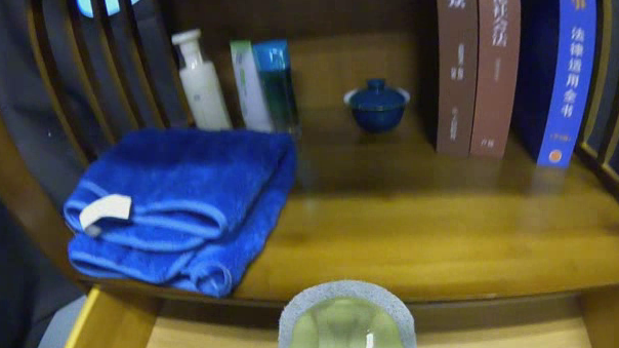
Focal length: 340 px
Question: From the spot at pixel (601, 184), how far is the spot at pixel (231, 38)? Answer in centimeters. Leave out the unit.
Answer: 51.3

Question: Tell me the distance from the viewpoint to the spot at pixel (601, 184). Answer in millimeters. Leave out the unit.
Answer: 250

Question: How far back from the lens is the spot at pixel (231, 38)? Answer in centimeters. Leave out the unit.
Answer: 45.0

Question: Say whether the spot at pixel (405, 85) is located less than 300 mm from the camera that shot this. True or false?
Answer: False.

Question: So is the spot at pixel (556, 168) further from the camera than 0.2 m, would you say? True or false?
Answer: True.

